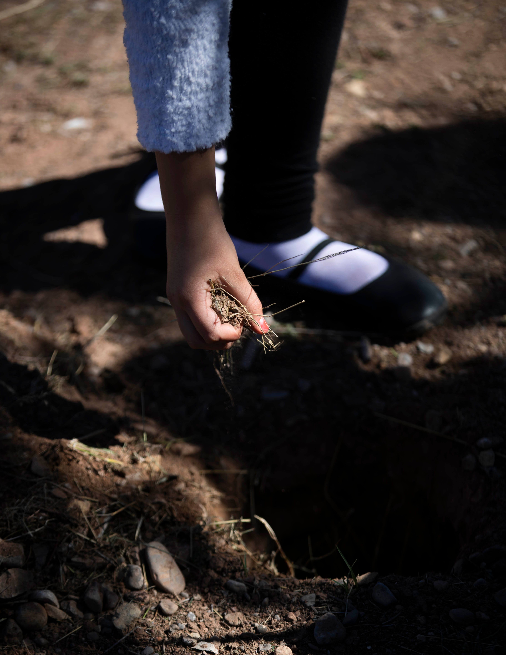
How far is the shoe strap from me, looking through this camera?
0.577 metres.
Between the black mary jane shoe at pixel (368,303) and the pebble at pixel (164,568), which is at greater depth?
The black mary jane shoe.
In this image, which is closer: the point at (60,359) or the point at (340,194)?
The point at (60,359).
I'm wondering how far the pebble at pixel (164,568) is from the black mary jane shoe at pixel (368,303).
0.283 metres.
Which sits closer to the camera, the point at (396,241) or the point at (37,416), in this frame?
The point at (37,416).
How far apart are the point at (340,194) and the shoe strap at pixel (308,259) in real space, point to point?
0.180 metres.
